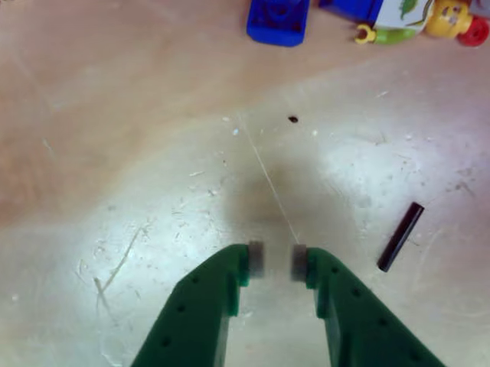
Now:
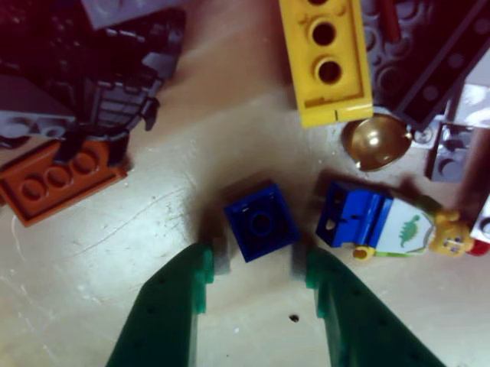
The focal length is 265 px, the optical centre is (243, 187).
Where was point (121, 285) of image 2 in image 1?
[122, 186]
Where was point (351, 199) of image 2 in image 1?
moved
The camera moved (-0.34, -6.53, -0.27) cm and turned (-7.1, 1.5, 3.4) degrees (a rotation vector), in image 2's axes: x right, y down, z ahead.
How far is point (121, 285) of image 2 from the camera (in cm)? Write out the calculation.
In image 1: (122, 186)
Lens distortion: small
With the camera's turn undone = (122, 186) rotated by (7.1, -1.5, -3.4) degrees = (112, 160)
Disparity in y = 160 - 285 = -125 px
Pixels from centre = 160 - 187 = -27 px
Depth = (focal length · move down - pixels from centre · move ahead) / disparity = (265 · (-6.53) - (-27) · (-0.27)) / (-125) = (-1730.45 - 7.29) / (-125) = -1737.74 / (-125) = 13.9 cm
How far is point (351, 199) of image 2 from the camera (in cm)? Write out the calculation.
In image 1: it moved, so can't triangulate
Depth ≈ 11.2 cm
